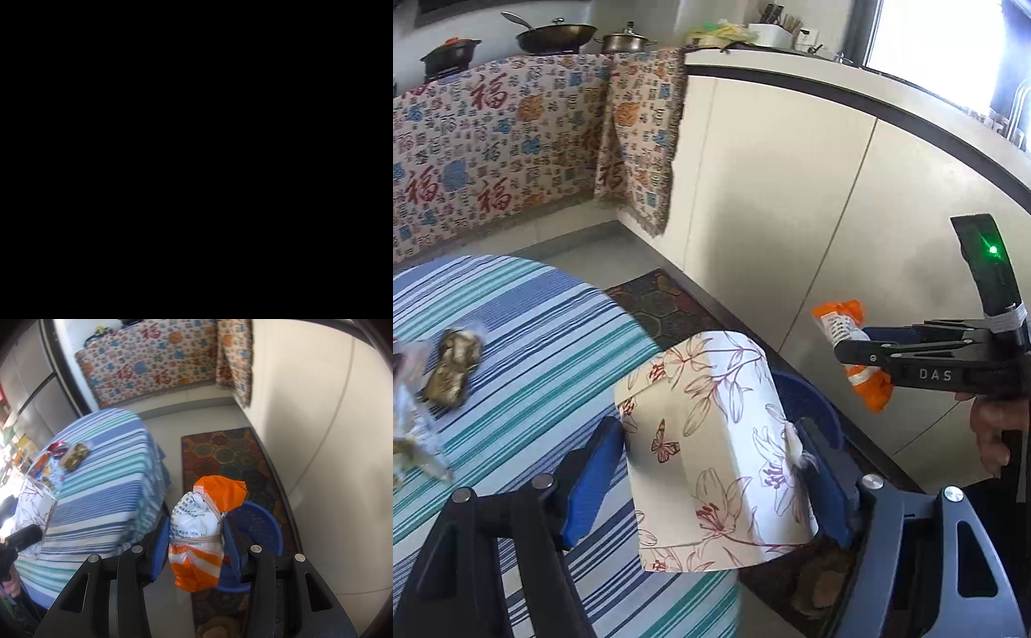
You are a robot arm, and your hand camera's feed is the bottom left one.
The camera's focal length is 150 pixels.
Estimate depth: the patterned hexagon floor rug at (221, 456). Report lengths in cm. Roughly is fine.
approximately 81 cm
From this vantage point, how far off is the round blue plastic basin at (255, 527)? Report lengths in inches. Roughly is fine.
approximately 18 in
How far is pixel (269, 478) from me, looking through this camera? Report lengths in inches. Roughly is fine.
approximately 27 in
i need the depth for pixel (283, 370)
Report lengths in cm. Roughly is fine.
approximately 33 cm
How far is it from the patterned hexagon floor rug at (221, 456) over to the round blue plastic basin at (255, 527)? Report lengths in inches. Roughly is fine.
approximately 18 in
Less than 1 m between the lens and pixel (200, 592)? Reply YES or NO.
YES
